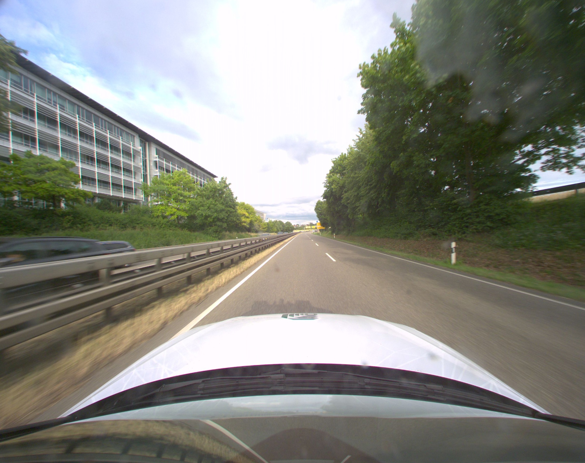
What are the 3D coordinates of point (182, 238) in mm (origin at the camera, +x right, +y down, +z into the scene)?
(-16015, 1151, 30580)

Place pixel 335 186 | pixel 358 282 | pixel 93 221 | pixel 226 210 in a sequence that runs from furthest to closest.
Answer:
pixel 226 210 → pixel 335 186 → pixel 93 221 → pixel 358 282

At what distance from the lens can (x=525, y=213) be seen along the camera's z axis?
12.1 meters

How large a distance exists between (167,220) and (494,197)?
135 feet

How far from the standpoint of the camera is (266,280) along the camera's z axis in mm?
6859

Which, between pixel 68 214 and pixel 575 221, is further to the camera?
pixel 68 214

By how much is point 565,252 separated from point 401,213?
627 inches

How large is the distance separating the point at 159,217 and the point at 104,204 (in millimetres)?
7158

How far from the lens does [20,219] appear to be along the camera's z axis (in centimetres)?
1864

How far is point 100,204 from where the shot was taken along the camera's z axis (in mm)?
31022

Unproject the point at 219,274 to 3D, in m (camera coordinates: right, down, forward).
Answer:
(-2.80, 1.57, 7.91)

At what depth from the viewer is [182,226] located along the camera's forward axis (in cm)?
4218

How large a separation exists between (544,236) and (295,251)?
13.2 metres

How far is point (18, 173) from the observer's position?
18786mm

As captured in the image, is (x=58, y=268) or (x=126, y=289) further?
(x=126, y=289)

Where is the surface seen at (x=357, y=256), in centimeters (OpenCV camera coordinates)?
(356, 151, 1290)

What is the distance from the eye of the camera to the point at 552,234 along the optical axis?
29.0ft

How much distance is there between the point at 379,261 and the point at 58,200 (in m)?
33.1

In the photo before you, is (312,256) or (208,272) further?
(312,256)

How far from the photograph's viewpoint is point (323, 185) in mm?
46303

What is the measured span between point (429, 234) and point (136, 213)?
123 feet

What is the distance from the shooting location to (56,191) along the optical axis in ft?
64.9

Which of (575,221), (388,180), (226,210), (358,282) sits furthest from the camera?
(226,210)
